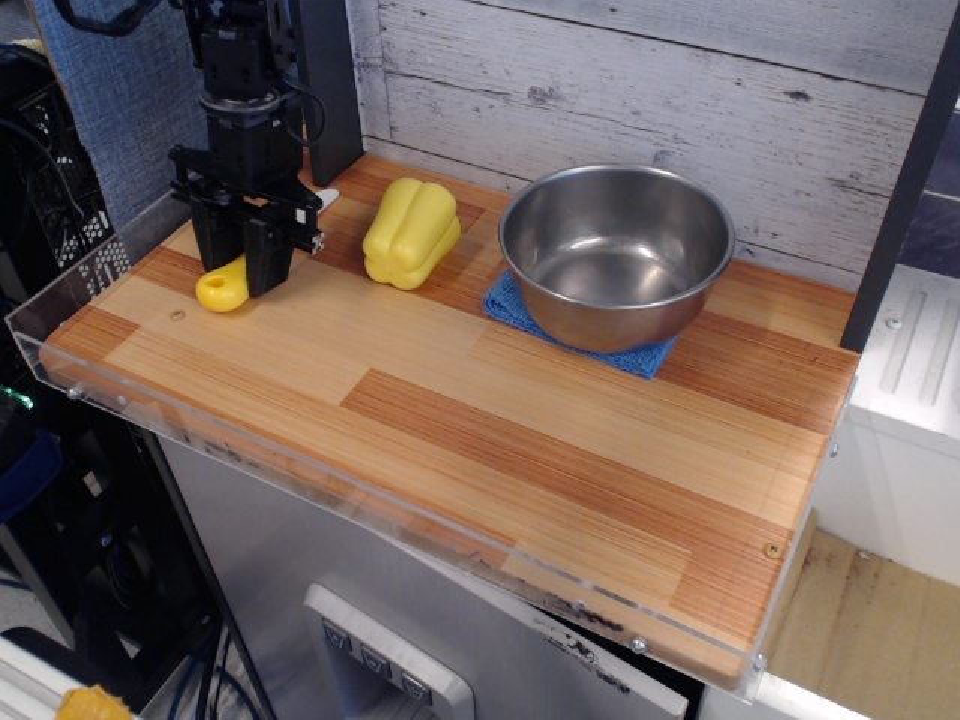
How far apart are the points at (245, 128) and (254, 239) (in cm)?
6.1
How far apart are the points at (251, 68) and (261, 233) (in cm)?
8.6
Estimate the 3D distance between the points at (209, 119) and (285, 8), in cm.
6.9
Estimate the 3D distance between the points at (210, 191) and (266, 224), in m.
0.05
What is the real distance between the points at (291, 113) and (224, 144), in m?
0.04
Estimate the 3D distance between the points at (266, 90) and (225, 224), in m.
0.09
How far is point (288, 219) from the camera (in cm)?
49.9
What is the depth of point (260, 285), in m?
0.51
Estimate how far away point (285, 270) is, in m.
0.53
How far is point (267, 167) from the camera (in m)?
0.49
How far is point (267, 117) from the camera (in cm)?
47.4
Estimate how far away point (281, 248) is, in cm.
50.3
